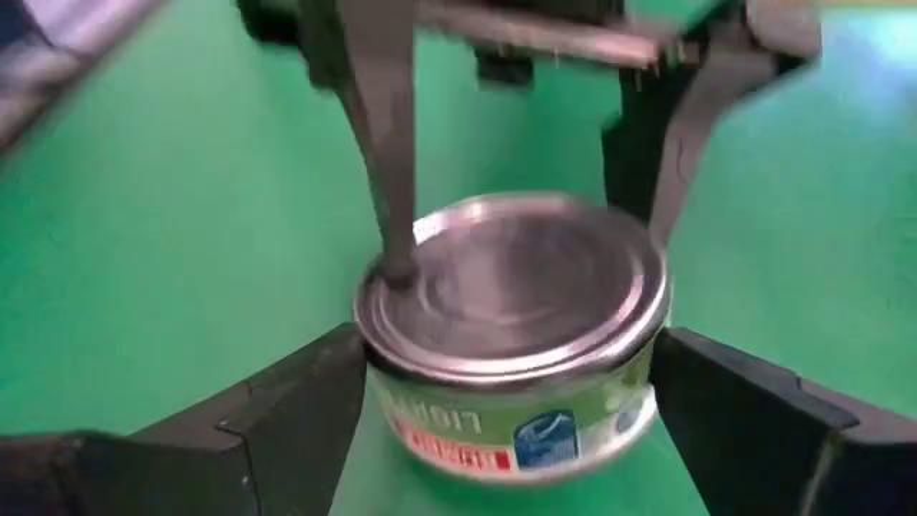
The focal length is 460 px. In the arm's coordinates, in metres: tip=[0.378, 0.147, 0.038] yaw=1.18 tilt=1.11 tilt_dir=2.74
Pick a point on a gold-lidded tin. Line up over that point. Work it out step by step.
Gold-lidded tin: at (510, 343)
Where the gripper would land: (507, 344)
Gap right in the image ≈ 0.001 m
Gap up in the image ≈ 0.001 m
Image right, in the arm's axes = (cos(yaw), sin(yaw)) = (cos(1.18), sin(1.18)) = (0.381, 0.925)
Image up, in the arm's axes = (-sin(yaw), cos(yaw)) = (-0.925, 0.381)
Move = gap right × image right + gap up × image up = 0.001 × (0.381, 0.925) + 0.001 × (-0.925, 0.381) = (-0.001, 0.001) m
New position = tip + move = (0.378, 0.147) + (-0.001, 0.001) = (0.377, 0.148) m
Distance to move = √((-0.001)² + 0.001²) = 0.001 m
Already lined up (within 0.02 m)? 0.001 < 0.02, so yes
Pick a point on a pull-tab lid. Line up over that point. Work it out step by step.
Pull-tab lid: at (533, 303)
Where the gripper would land: (507, 344)
Gap right in the image ≈ 0.009 m
Gap up in the image ≈ 0.016 m
Image right, in the arm's axes = (cos(yaw), sin(yaw)) = (cos(1.18), sin(1.18)) = (0.381, 0.925)
Image up, in the arm's axes = (-sin(yaw), cos(yaw)) = (-0.925, 0.381)
Move = gap right × image right + gap up × image up = 0.009 × (0.381, 0.925) + 0.016 × (-0.925, 0.381) = (-0.011, 0.014) m
New position = tip + move = (0.378, 0.147) + (-0.011, 0.014) = (0.367, 0.161) m
Distance to move = √((-0.011)² + 0.014²) = 0.018 m
Already lined up (within 0.02 m)? 0.018 < 0.02, so yes
